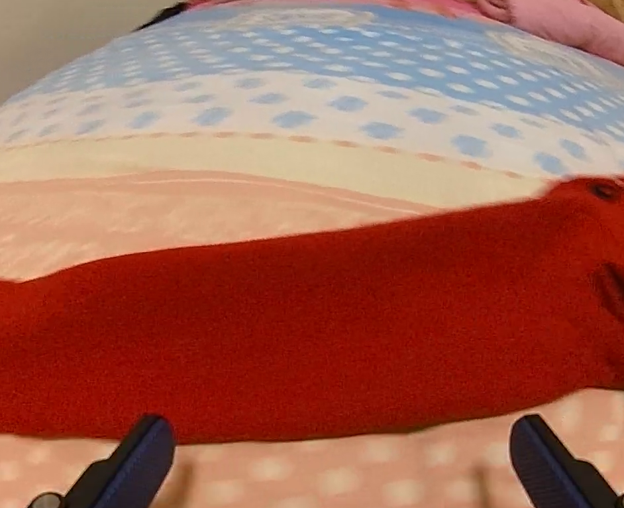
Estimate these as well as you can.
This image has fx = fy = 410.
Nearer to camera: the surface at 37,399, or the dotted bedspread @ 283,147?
The surface at 37,399
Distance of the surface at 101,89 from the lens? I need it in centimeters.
46.1 cm
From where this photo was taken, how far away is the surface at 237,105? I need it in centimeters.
35.3 cm
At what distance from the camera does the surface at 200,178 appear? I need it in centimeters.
26.4 cm
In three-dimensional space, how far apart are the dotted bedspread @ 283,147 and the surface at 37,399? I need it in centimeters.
22.7 cm
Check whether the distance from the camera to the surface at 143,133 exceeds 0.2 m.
Yes
